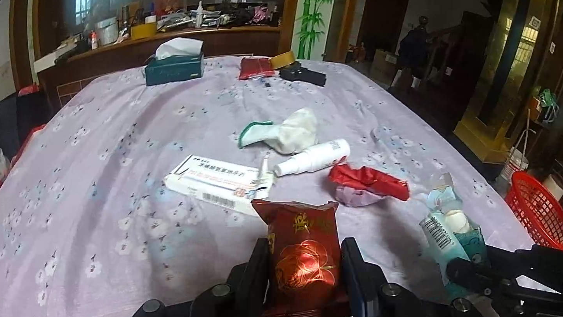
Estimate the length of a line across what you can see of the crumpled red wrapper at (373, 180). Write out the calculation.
True size ≈ 8.5 cm
Opposite edges: (329, 171), (409, 189)
Apparent size = √((409 − 329)² + (189 − 171)²) = 82 px
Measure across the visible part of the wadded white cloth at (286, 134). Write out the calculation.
True size ≈ 10.4 cm
Opposite edges: (239, 147), (316, 126)
Apparent size = √((316 − 239)² + (147 − 126)²) = 80 px
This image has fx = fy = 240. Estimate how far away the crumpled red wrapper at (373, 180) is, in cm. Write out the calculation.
Distance from the camera = focal length × true size / apparent size = 240 × 8.5 / 82 = 24.9 cm
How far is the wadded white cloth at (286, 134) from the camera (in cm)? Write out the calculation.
Distance from the camera = focal length × true size / apparent size = 240 × 10.4 / 80 = 31.2 cm
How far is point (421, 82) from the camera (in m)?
2.785
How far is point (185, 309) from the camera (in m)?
0.070
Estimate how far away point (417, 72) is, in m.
2.769
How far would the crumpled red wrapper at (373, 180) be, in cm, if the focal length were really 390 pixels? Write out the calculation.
Distance from the camera = focal length × true size / apparent size = 390 × 8.5 / 82 = 40.4 cm
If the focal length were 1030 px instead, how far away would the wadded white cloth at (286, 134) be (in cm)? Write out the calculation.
Distance from the camera = focal length × true size / apparent size = 1030 × 10.4 / 80 = 133.9 cm
